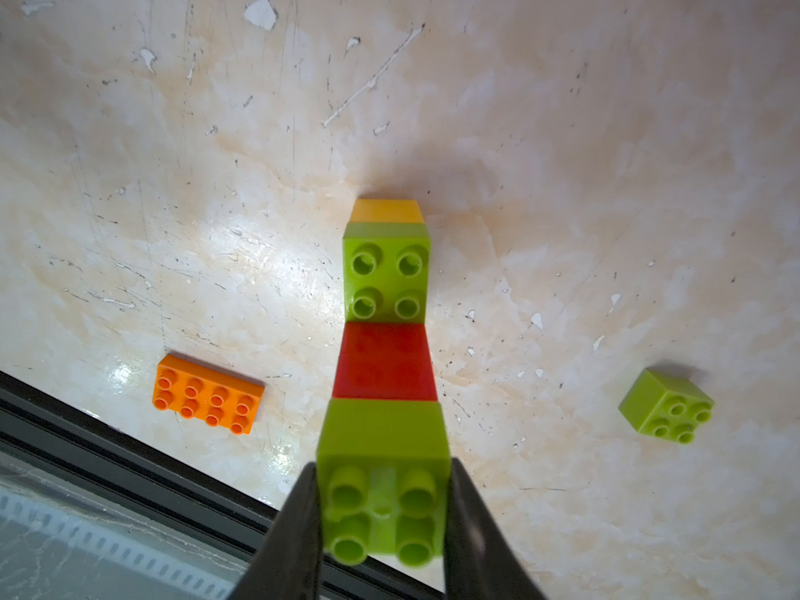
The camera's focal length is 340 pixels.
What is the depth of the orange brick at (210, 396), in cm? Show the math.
Real size ≈ 6.2 cm
Opposite edges: (156, 379), (256, 412)
Size in the image = √((256 - 156)² + (412 - 379)²) = 105 px
Distance from the camera = focal length · real size / size in the image = 340 · 6.2 / 105 = 20.1 cm
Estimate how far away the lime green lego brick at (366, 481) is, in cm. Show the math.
Real size ≈ 3.1 cm
Opposite edges: (318, 480), (448, 484)
Size in the image = √((448 - 318)² + (484 - 480)²) = 130 px
Distance from the camera = focal length · real size / size in the image = 340 · 3.1 / 130 = 8.1 cm
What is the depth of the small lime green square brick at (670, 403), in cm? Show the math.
Real size ≈ 3.9 cm
Opposite edges: (649, 435), (686, 380)
Size in the image = √((686 - 649)² + (435 - 380)²) = 66 px
Distance from the camera = focal length · real size / size in the image = 340 · 3.9 / 66 = 20.1 cm
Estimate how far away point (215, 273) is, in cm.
19.0
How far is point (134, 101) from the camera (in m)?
0.158
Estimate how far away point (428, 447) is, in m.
0.081
